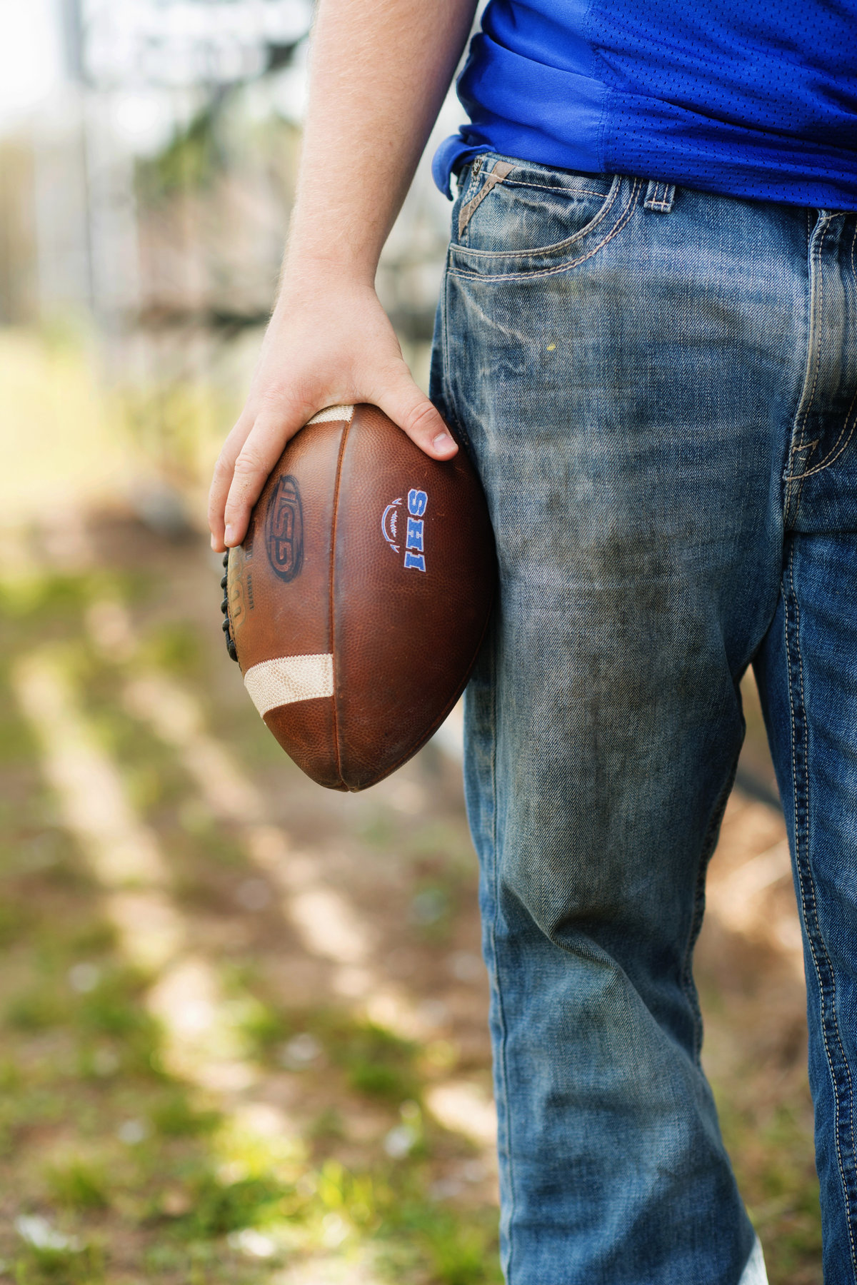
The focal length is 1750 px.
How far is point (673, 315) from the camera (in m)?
1.04
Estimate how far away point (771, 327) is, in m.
1.03
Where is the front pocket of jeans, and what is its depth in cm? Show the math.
Position in the image: (543, 225)
Edges: (450, 256), (638, 197)
Size in the image = sqrt((638 - 450)^2 + (256 - 197)^2) = 197 px
Real size: about 11.7 cm
Distance from the camera = focal length * real size / size in the image = 1750 * 11.7 / 197 = 103.9 cm
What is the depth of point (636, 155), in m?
1.02
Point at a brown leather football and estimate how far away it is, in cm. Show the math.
Position in the image: (360, 594)
Edges: (339, 789), (376, 406)
Size in the image = sqrt((376 - 339)^2 + (789 - 406)^2) = 385 px
Real size: about 24.9 cm
Distance from the camera = focal length * real size / size in the image = 1750 * 24.9 / 385 = 113.2 cm
